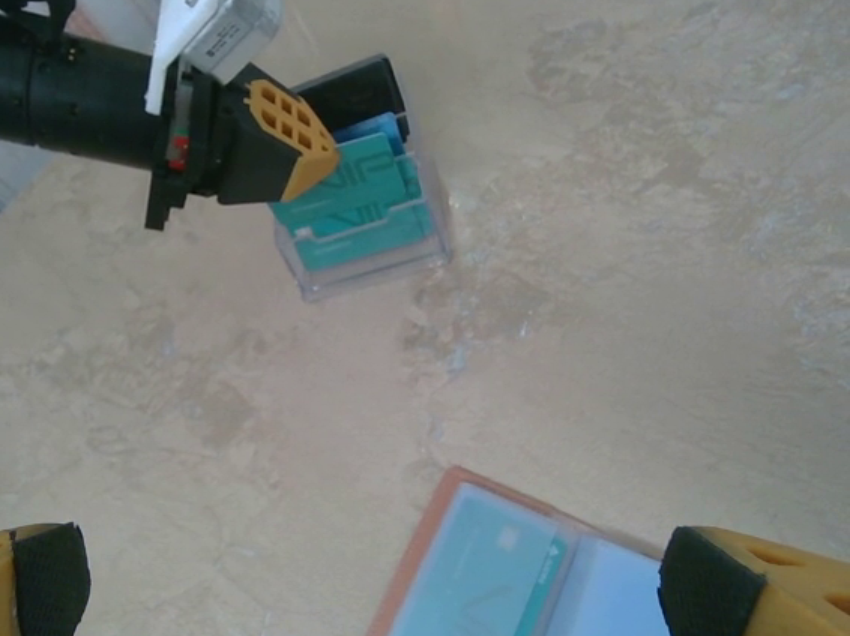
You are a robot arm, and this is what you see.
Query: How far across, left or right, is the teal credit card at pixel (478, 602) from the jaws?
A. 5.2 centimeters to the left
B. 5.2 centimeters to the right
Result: B
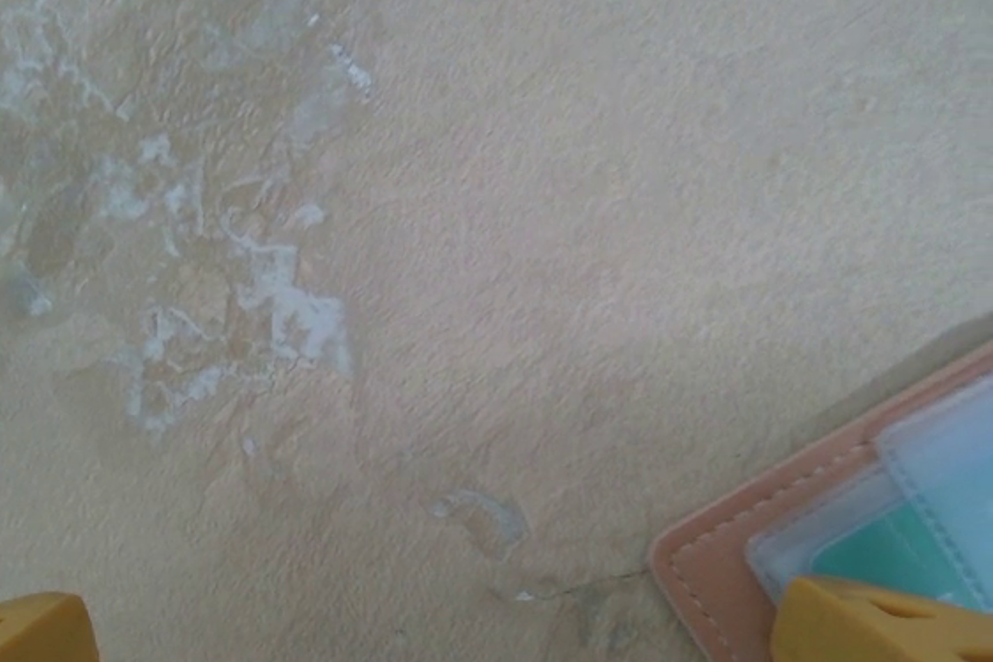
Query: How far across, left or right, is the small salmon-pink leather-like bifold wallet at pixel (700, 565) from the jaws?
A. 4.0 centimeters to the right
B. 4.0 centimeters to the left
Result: A
